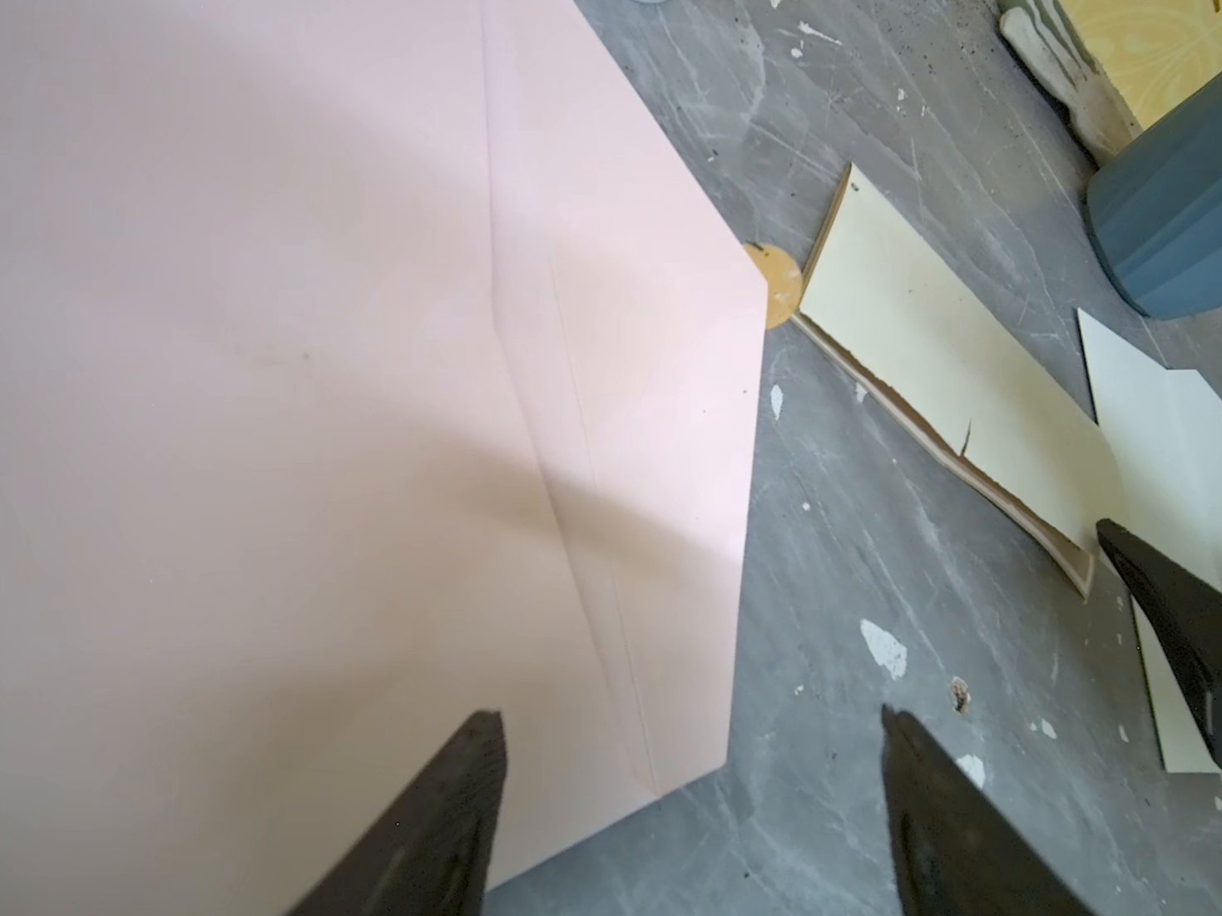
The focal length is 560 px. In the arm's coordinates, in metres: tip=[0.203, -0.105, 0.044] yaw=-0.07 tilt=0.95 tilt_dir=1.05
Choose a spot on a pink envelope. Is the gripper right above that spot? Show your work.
Pink envelope: at (348, 294)
Going straight down, the gripper lands at: (595, 719)
Gap right in the picture ≈ -0.064 m
Gap up in the picture ≈ 0.084 m
Picture right, in the arm's axes = (cos(yaw), sin(yaw)) = (cos(-0.07), sin(-0.07)) = (0.998, -0.070)
Picture up, in the arm's axes = (-sin(yaw), cos(yaw)) = (0.070, 0.998)
Move = gap right × picture right + gap up × picture up = -0.064 × (0.998, -0.070) + 0.084 × (0.070, 0.998) = (-0.058, 0.088) m
New position = tip + move = (0.203, -0.105) + (-0.058, 0.088) = (0.145, -0.017) m
Distance to move = √((-0.058)² + 0.088²) = 0.105 m
Lined up (within 0.02 m)? 0.105 ≥ 0.02, so no
